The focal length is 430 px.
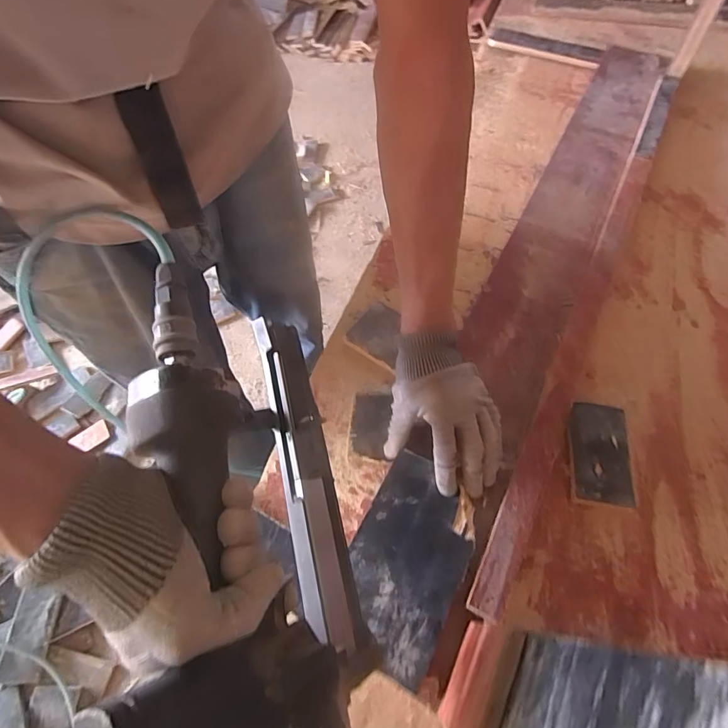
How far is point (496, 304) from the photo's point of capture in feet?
1.851

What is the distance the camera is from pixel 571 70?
0.842 m

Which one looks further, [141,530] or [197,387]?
[197,387]

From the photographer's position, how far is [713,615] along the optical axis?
409 mm

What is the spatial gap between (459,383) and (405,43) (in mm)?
290

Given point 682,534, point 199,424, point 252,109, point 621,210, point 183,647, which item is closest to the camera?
point 183,647

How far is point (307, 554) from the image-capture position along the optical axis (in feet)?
1.116

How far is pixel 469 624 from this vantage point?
0.394m

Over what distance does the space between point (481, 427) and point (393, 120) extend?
296 mm

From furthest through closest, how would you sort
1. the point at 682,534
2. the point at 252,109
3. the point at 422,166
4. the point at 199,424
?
the point at 682,534
the point at 252,109
the point at 422,166
the point at 199,424

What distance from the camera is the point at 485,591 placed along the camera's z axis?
402mm

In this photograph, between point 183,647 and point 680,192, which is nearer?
point 183,647

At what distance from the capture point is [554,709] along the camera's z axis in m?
0.198

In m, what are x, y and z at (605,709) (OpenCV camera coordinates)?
(0.087, 0.124, 0.159)

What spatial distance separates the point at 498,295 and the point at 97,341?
1.591 feet

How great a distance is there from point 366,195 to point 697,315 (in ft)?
4.086

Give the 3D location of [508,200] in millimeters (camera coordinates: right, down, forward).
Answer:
(238, -270, 681)

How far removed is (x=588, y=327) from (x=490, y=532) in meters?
0.279

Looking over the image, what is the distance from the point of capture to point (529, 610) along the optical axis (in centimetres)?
42.6

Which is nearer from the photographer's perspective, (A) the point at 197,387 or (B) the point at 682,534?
(A) the point at 197,387

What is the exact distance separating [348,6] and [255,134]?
2.434 m

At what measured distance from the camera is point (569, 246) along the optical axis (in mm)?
597

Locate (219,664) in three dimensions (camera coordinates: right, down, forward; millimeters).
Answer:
(-74, 154, 235)
